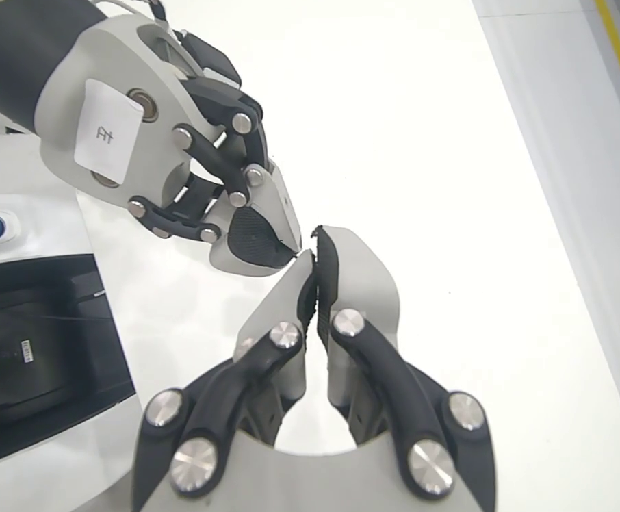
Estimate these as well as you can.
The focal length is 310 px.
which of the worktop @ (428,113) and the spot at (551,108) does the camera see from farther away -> The spot at (551,108).
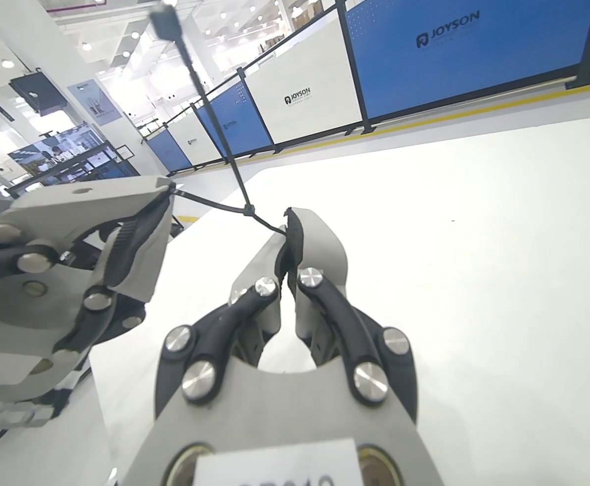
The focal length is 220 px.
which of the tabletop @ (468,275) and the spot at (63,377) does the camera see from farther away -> The tabletop @ (468,275).
